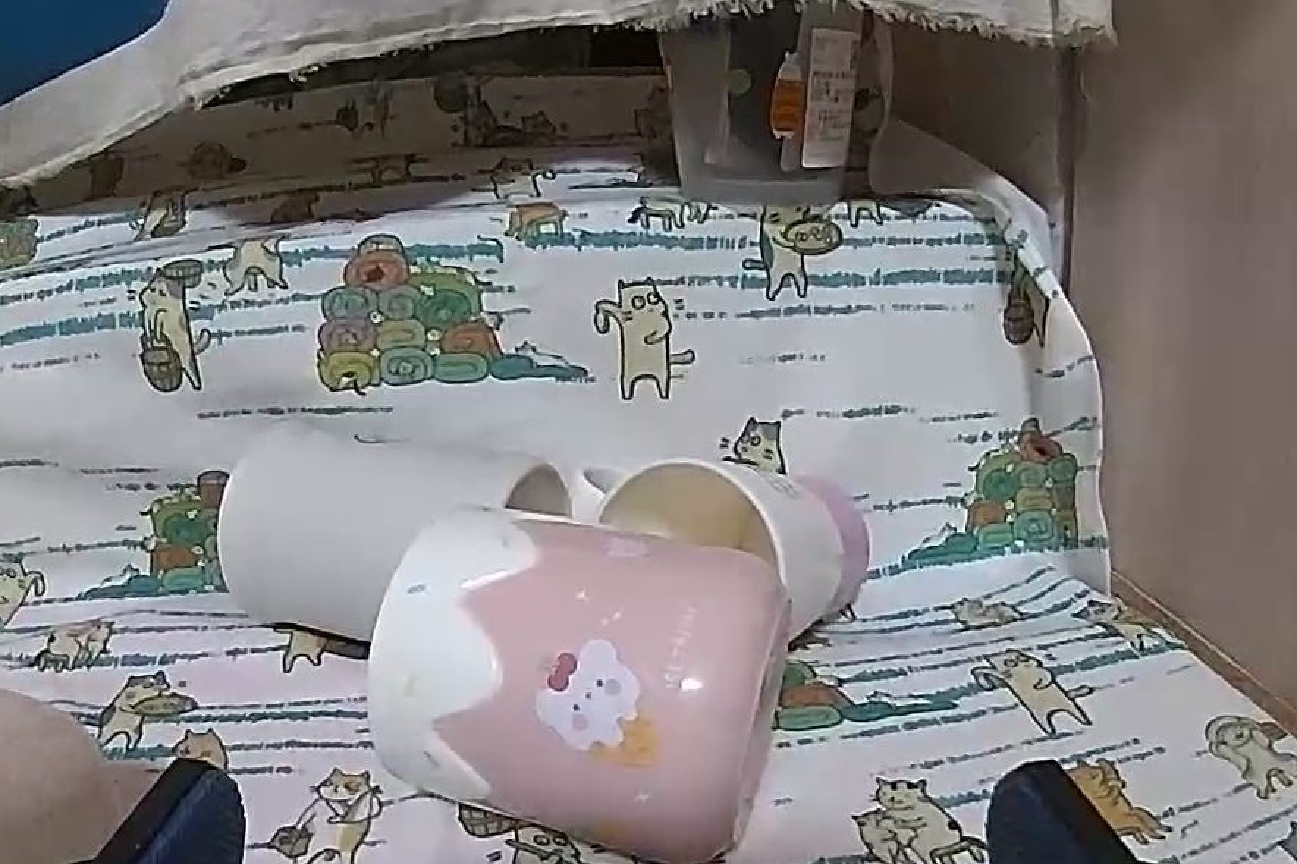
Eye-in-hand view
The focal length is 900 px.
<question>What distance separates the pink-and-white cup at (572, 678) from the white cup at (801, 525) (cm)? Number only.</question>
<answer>14</answer>
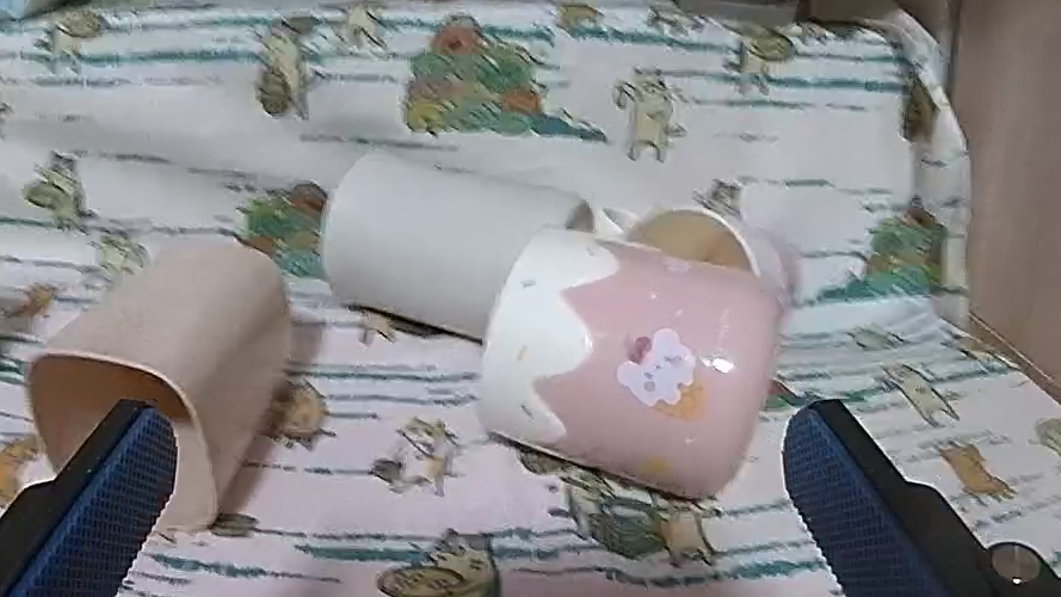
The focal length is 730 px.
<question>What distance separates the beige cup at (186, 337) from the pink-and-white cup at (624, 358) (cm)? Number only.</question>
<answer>14</answer>
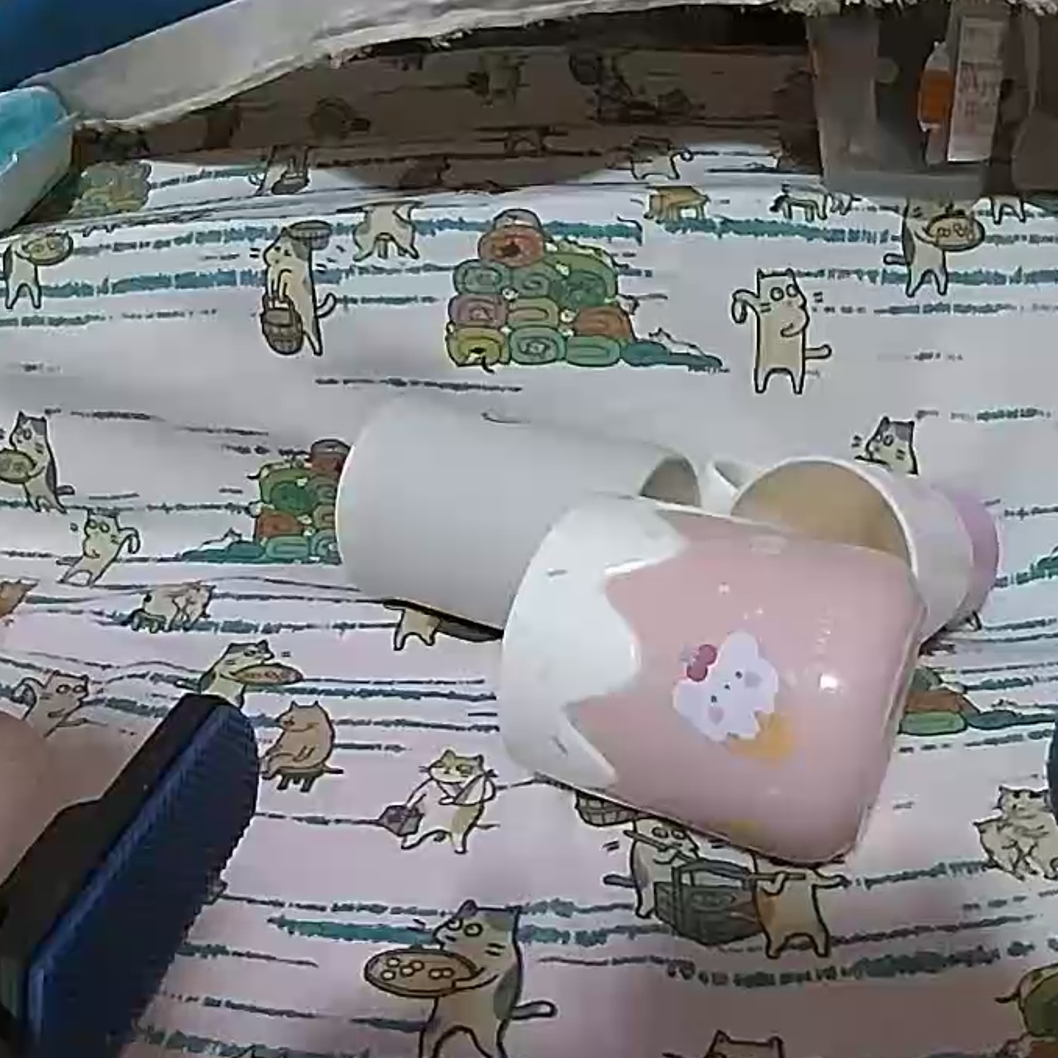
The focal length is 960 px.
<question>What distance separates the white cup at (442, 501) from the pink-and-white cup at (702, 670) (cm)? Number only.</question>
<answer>14</answer>
